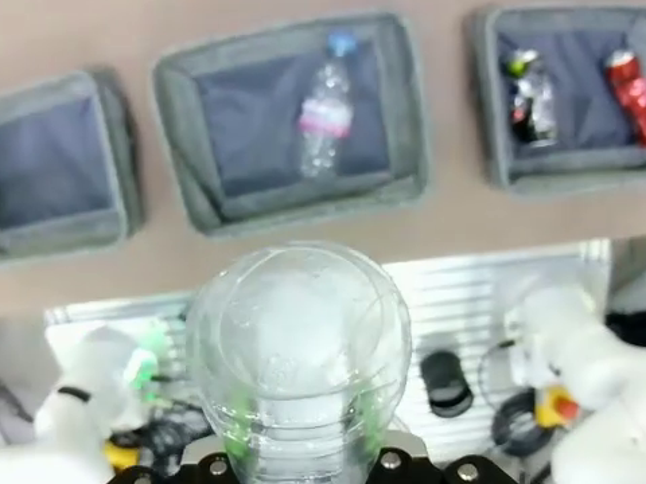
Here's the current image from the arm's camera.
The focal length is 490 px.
1. How far is pixel [222, 299] from me, looking through this camera? In centimeters, please.
10.0 centimeters
2. What distance separates pixel [294, 145] from the camera? In centimeters, please.
59.7 centimeters
3. How far away from the viewer does pixel [618, 24] sit? In centimeters, please.
52.8 centimeters
4. Say the depth of pixel [508, 106]. In centimeters, please.
56.3 centimeters
5. Where along the depth axis is pixel [275, 188], counting from the camera? In centimeters, please.
61.6 centimeters
